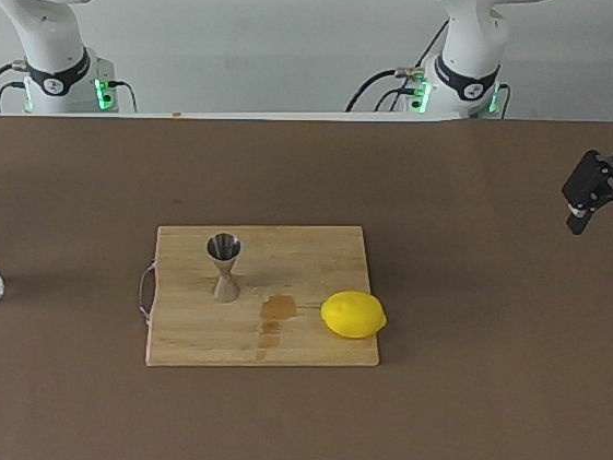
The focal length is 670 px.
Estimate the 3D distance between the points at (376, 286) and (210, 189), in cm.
32.9
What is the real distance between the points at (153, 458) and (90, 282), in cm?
29.8
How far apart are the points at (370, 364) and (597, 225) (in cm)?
47.7
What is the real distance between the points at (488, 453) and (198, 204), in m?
0.58
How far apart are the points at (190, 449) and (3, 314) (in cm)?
35.3
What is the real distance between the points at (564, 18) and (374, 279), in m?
1.23
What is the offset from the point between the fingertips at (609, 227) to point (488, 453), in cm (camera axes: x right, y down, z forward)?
-8.8, 29.6, 13.1
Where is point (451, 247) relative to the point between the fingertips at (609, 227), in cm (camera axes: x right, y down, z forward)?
-7.8, 2.4, 32.8
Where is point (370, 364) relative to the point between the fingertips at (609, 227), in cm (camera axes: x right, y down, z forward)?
-23.2, 18.9, 19.5
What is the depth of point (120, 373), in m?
0.95
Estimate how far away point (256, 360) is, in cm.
94.7
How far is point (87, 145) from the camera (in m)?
1.21
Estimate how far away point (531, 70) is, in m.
1.96
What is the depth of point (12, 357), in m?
0.96
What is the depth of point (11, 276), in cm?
103.7
